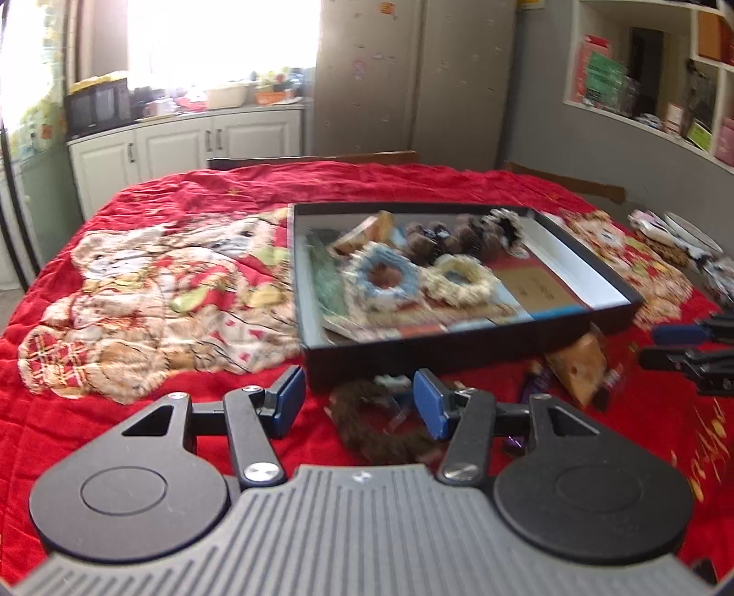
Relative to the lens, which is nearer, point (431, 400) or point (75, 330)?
point (431, 400)

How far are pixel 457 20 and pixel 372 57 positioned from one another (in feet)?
1.458

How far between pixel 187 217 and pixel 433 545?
457 millimetres

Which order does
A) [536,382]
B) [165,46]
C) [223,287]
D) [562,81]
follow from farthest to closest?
[165,46]
[562,81]
[223,287]
[536,382]

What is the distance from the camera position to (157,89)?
4.796ft

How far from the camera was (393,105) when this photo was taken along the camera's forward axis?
4.259ft

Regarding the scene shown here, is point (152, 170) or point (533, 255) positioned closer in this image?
point (533, 255)

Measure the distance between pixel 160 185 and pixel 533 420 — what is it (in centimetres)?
62.4

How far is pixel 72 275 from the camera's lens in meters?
0.275

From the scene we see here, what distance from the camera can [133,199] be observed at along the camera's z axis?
0.454 metres

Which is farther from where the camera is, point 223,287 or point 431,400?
point 223,287

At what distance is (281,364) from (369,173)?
17.80 inches

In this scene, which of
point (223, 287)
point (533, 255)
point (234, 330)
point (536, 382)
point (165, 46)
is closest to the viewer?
point (536, 382)

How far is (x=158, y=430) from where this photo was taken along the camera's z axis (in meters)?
0.077

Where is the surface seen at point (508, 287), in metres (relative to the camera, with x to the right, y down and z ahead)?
(0.143, -0.004, 0.314)

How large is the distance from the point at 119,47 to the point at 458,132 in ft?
6.862

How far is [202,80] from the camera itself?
5.422ft

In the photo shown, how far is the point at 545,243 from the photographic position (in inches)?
15.67

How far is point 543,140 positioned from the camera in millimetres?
1276

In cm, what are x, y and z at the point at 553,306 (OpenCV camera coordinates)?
(18.4, 1.4, 29.4)

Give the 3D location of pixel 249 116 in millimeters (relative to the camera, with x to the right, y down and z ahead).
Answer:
(-576, -885, 1494)

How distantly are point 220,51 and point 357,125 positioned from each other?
1185 millimetres

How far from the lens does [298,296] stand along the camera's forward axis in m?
0.241
